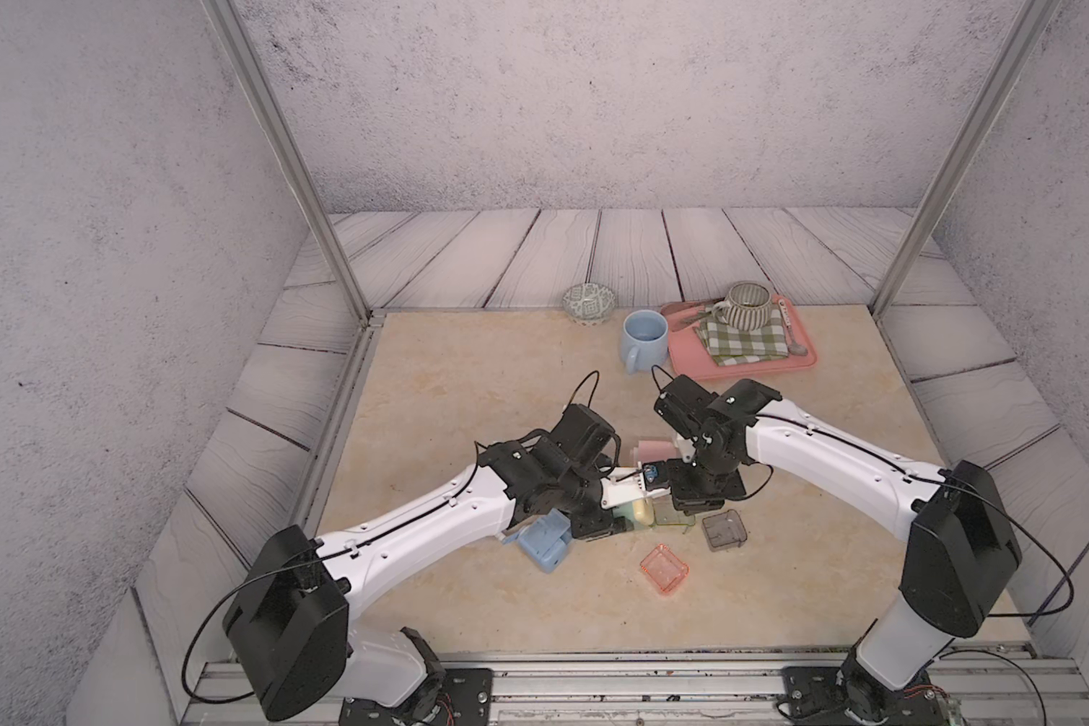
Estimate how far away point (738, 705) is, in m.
0.749
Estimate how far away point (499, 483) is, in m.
0.555
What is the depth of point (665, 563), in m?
0.869
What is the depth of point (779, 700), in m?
0.751
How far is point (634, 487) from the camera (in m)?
0.686
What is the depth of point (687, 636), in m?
0.810
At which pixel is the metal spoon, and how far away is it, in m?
(797, 351), 1.144 m
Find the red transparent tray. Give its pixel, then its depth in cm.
(660, 564), 87.0 cm
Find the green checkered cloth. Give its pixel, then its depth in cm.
(726, 346), 114.7 cm
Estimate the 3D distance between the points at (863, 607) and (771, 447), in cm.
44.6
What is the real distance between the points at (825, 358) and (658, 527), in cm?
57.8
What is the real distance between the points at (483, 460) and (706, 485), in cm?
30.4
